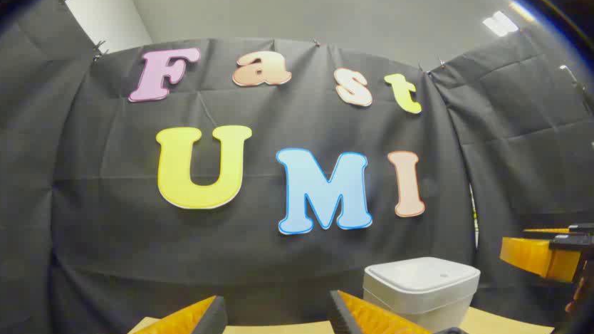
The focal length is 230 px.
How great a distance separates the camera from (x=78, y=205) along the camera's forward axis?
0.52m

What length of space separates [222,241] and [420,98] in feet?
3.11

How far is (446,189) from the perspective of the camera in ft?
2.36

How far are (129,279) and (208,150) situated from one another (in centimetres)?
57.9

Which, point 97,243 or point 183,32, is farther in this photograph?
point 183,32

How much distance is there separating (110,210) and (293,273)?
0.66 meters

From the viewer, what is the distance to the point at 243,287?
607 mm

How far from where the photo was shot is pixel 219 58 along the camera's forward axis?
2.463 ft

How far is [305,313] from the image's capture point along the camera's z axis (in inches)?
24.61

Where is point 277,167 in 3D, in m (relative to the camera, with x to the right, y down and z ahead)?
(-0.060, -0.001, 0.702)

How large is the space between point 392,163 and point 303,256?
453 millimetres

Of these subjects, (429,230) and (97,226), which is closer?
(97,226)

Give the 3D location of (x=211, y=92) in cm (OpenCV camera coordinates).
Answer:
(-28.4, -30.3, 72.0)

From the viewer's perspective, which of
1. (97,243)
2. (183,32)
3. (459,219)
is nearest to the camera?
(97,243)

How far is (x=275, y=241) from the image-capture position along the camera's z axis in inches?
25.67

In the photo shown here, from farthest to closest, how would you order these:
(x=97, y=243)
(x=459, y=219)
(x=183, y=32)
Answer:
1. (x=183, y=32)
2. (x=459, y=219)
3. (x=97, y=243)

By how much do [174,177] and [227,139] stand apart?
0.21 m

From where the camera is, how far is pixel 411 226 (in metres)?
0.68

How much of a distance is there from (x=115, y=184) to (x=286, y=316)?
2.549 feet

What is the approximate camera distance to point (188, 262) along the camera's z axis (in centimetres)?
58.7

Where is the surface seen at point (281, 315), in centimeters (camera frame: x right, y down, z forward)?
(-3.5, 56.3, 61.2)

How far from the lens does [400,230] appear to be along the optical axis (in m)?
0.67

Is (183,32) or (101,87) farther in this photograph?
(183,32)
